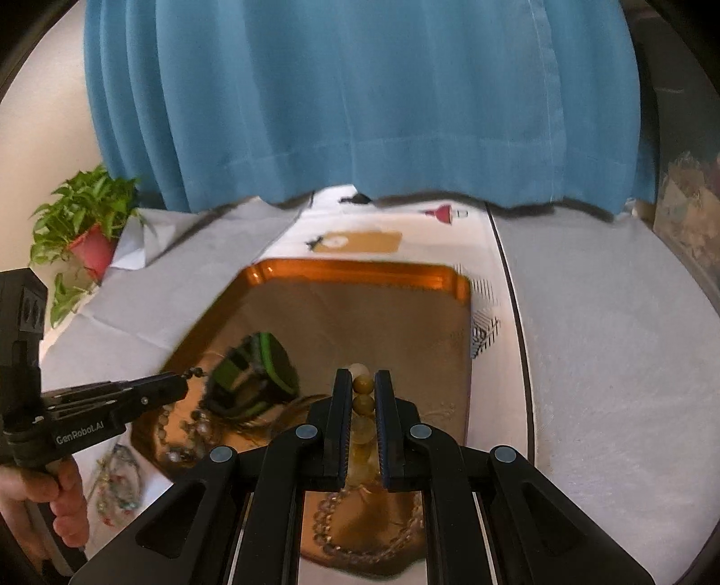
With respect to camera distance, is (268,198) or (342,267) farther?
(268,198)

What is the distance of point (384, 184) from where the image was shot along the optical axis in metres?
0.392

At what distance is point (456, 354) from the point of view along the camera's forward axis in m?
0.193

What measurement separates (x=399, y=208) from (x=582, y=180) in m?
0.316

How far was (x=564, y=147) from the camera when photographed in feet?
0.839

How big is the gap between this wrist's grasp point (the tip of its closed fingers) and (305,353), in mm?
103

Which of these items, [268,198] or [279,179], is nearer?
[279,179]

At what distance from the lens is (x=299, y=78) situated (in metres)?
0.354

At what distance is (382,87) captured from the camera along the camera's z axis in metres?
0.294

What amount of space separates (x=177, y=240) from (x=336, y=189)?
1.275 feet

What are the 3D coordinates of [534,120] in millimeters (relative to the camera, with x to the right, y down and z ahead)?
(220, -232, 241)

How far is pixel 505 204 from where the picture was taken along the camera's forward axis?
1.081 ft

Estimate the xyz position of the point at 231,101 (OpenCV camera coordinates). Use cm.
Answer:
(-25.9, -40.4, 39.5)

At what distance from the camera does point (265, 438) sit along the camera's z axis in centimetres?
16.0

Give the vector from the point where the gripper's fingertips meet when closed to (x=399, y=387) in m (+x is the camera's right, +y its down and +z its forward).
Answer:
(0.025, 0.020, 0.053)

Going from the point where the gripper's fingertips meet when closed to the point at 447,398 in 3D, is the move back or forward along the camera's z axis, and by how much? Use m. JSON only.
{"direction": "forward", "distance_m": 0.037}

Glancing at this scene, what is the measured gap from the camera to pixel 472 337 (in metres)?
0.196

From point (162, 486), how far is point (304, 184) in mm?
500

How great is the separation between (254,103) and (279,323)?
39.9 cm

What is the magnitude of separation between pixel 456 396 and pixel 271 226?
416mm

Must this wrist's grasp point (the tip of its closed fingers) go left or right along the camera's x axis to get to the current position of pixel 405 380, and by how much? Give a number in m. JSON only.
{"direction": "right", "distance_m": 0.030}

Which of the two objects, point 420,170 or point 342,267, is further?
point 420,170

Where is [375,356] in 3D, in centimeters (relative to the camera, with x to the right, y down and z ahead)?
(1.1, 4.0, 20.8)

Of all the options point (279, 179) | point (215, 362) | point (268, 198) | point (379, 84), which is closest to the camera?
point (215, 362)

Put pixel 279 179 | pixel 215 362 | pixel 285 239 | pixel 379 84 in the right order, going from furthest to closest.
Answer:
pixel 279 179 > pixel 285 239 > pixel 379 84 > pixel 215 362

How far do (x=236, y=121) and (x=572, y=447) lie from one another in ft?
2.201

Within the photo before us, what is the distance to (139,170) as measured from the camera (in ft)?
1.596
